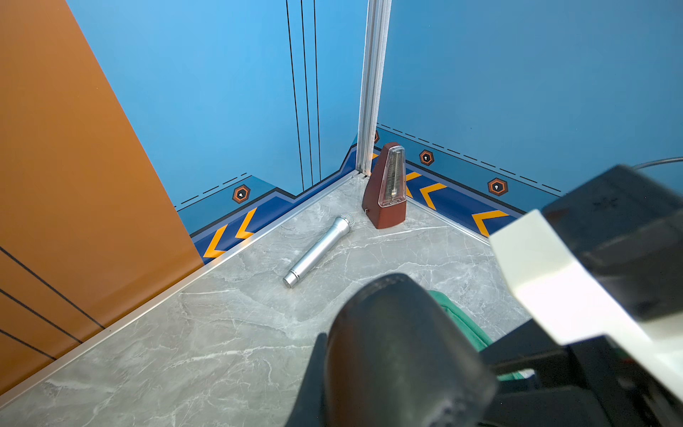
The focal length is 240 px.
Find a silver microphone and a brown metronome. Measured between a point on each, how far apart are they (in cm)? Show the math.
Silver microphone: pixel (340, 228), depth ≈ 60.0 cm
Brown metronome: pixel (385, 202), depth ≈ 62.1 cm
Offset in the image plane ≈ 13.4 cm
Depth offset = 62.1 − 60.0 = 2.1 cm
Straight-line distance = √(offset in the image plane² + depth offset²) = √(13.4² + 2.1²) = 13.6 cm
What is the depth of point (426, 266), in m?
0.566
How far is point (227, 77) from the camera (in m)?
0.444
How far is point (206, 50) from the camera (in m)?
0.402
